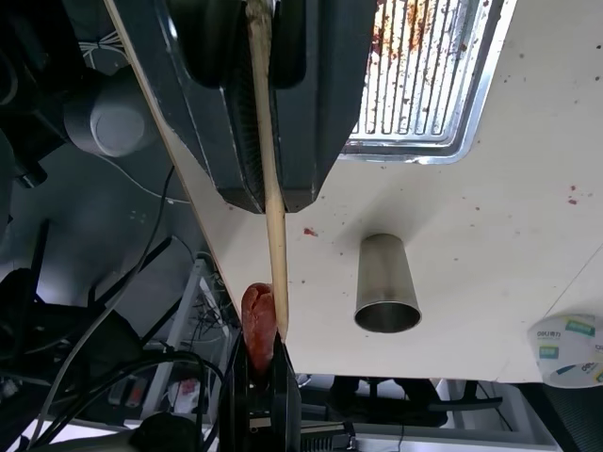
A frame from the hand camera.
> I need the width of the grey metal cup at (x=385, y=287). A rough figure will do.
It measures about 5 centimeters.
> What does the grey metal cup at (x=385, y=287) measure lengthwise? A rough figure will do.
Probably 10 centimeters.
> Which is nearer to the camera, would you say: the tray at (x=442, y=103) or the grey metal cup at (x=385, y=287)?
The tray sits closer.
